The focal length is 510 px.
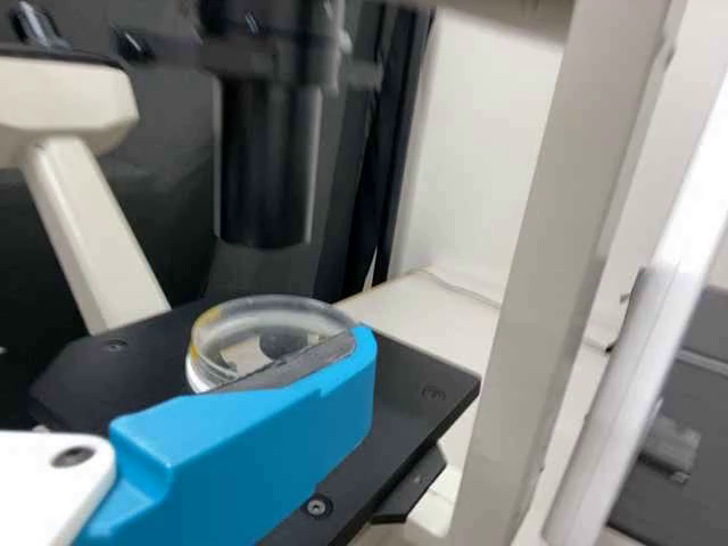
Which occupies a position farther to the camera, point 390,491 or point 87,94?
point 87,94

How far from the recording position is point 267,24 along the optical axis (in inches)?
7.59

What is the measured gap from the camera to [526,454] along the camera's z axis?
178 millimetres

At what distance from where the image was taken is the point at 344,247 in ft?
3.288

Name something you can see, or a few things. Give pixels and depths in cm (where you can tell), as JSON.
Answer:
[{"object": "black stage", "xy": [68, 381], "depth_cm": 24.6}, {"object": "clear petri dish", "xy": [267, 324]}]

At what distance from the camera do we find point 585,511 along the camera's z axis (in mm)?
207

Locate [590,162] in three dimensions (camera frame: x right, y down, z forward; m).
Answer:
(0.063, -0.031, 0.142)

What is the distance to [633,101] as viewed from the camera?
0.132 metres

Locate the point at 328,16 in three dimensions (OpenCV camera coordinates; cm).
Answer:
(-1.4, -10.1, 20.3)

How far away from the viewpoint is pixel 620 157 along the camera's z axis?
0.454ft

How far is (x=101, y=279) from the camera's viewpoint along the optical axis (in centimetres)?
32.1

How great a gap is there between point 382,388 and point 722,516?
176mm

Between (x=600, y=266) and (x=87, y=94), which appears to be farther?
(x=87, y=94)

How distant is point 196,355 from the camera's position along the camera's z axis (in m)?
0.254

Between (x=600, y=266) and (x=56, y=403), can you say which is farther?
(x=56, y=403)

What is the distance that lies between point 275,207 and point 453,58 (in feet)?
2.457

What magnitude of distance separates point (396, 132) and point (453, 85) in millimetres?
126

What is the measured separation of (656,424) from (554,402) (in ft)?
0.581
